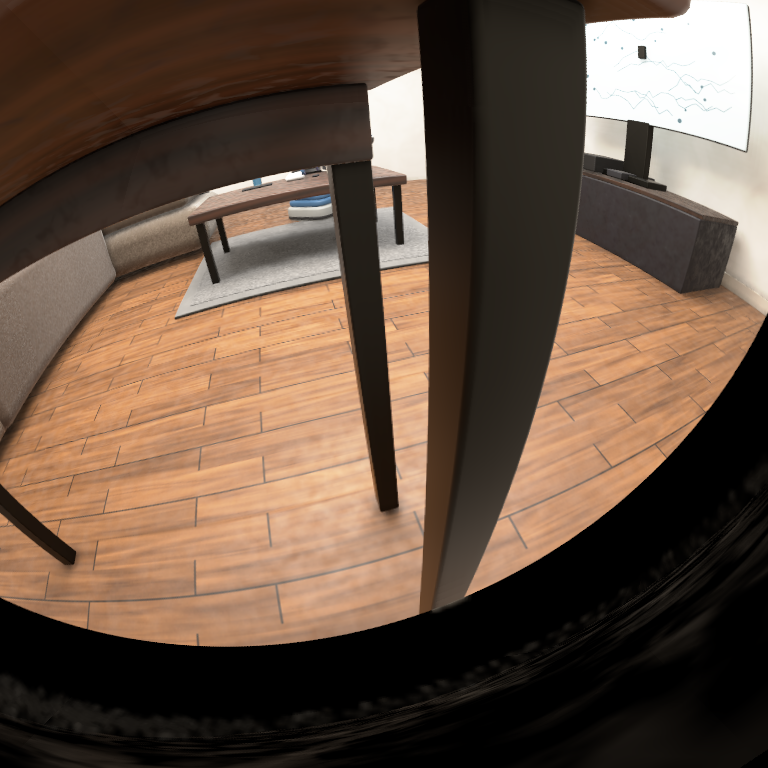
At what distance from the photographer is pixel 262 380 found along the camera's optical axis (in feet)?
3.79

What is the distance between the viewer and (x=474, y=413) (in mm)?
152

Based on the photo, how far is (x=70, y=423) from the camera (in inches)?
41.26

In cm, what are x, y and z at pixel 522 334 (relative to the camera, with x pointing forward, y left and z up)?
(13.1, -5.3, 1.9)

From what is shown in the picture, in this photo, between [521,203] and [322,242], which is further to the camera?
[322,242]

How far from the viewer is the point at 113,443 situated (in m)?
0.96

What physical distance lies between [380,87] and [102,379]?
4.30 metres

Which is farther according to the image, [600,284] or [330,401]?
[600,284]

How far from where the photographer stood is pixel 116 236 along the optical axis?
2023mm

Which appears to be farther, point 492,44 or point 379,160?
point 379,160

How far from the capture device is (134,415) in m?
1.06

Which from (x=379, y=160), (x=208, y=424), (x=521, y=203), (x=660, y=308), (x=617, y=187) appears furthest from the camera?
(x=379, y=160)

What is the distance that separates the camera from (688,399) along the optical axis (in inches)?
36.36

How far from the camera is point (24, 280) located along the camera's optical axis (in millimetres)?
1098

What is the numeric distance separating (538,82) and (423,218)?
2771mm

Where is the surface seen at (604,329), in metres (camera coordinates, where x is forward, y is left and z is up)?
(1.262, -0.897, 0.222)

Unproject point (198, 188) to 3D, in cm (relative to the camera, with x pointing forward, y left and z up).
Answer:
(28.2, 18.1, 19.1)

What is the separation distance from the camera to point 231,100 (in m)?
0.23

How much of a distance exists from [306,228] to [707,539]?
2.80 meters

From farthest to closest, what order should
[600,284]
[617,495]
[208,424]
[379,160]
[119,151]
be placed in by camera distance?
1. [379,160]
2. [600,284]
3. [208,424]
4. [617,495]
5. [119,151]

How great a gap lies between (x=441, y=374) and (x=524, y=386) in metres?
0.04

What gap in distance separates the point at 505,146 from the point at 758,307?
9.116ft

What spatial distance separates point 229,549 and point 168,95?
2.665ft
